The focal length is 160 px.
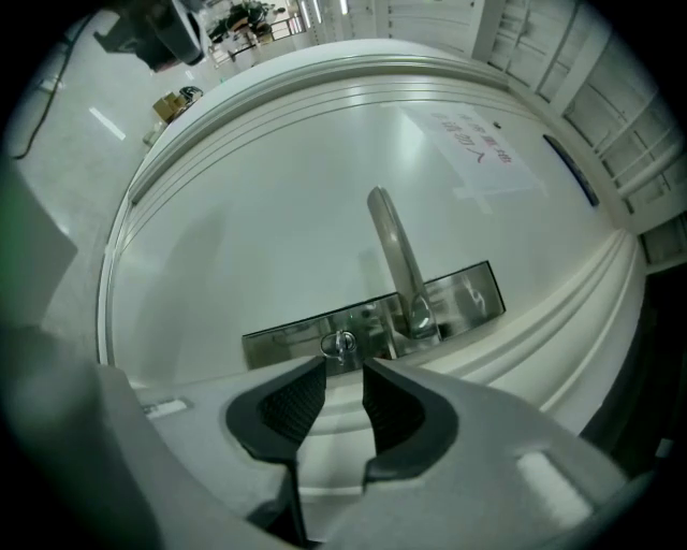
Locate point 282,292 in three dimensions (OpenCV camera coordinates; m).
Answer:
(-0.076, 0.025, 0.190)

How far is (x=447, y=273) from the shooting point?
16.8 centimetres

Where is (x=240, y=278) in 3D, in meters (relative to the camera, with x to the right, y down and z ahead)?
(-0.146, 0.009, 0.204)

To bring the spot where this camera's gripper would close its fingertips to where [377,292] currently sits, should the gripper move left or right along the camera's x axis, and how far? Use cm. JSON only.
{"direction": "right", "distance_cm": 4.2}

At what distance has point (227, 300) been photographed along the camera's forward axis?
0.199 m

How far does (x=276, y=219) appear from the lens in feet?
0.719

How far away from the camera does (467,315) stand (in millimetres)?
150

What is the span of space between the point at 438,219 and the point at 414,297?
0.133 m

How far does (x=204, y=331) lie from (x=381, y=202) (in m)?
0.295

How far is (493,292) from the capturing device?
0.151 m

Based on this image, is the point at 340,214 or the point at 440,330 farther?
the point at 340,214

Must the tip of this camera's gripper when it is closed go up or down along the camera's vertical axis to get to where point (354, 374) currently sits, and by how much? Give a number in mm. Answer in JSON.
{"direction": "down", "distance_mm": 48}

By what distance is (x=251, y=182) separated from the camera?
25.3 centimetres

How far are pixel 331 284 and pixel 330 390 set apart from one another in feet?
0.371

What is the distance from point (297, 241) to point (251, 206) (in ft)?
0.390

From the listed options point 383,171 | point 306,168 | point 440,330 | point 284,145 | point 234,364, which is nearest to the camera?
point 440,330

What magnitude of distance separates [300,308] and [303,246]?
0.078 m

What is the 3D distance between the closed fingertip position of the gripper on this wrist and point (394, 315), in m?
0.080

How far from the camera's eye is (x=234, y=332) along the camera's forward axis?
0.186 meters

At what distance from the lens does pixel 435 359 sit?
0.143 m

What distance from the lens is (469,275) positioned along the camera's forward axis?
6.33 inches

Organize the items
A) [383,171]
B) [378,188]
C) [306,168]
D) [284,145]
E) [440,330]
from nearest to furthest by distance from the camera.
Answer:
1. [378,188]
2. [440,330]
3. [383,171]
4. [306,168]
5. [284,145]

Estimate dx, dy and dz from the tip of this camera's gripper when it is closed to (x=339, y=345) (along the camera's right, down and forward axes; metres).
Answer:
(0.001, 0.023, 0.052)

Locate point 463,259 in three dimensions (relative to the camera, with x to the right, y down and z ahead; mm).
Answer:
(142, -16, 169)

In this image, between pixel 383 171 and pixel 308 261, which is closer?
pixel 308 261

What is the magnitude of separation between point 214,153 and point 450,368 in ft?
2.254

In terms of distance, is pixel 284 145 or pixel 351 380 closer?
pixel 351 380
